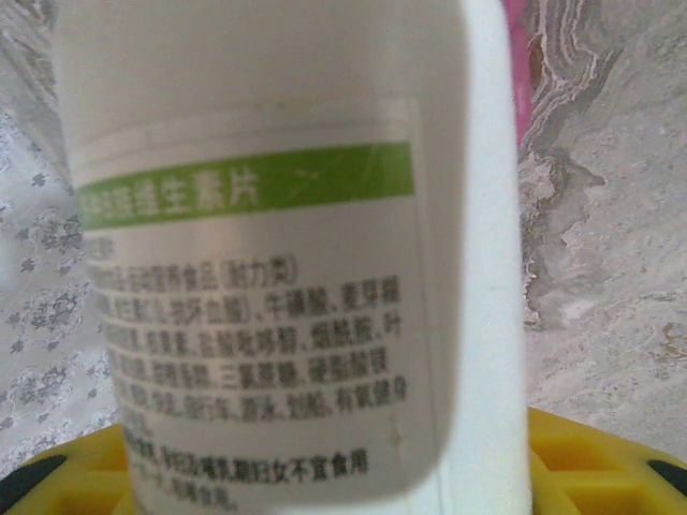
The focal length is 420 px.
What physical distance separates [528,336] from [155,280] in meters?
0.203

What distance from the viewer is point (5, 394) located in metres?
0.437

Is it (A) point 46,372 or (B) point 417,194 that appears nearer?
(B) point 417,194

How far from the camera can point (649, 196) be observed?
0.410 ft

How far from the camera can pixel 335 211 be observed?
0.140 feet

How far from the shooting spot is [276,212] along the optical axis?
1.65 inches

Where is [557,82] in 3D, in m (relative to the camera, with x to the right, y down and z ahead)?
(0.057, -0.048, 0.114)

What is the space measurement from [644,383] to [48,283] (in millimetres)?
521

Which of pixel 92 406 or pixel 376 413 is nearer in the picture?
pixel 376 413

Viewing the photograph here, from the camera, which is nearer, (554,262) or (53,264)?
(554,262)

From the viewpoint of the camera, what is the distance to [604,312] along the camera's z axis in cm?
17.0

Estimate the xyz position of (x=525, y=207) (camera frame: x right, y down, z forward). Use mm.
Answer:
(64, -18, 152)

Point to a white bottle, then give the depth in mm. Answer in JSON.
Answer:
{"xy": [280, 268], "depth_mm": 42}

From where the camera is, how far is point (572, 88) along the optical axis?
11.4 cm

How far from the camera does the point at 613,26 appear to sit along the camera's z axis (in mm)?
99

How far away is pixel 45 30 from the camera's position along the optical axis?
0.229 m

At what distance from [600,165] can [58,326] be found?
0.532 meters

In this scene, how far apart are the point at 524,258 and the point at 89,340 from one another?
0.512 metres
